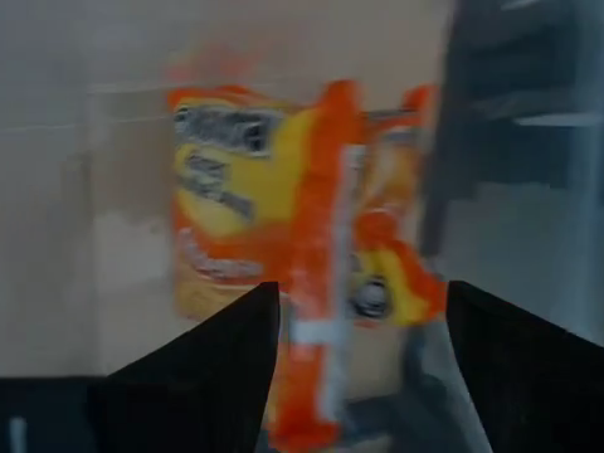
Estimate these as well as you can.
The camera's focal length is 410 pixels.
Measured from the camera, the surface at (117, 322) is 23.1 centimeters away.
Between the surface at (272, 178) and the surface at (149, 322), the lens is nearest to the surface at (272, 178).
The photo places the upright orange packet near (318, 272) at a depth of 12.6 centimeters.
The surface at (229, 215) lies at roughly 14.1 centimeters from the camera.
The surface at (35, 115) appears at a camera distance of 19.5 centimeters.
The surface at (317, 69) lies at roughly 23.3 centimeters from the camera.
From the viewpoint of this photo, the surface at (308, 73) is 23.2 centimeters away.
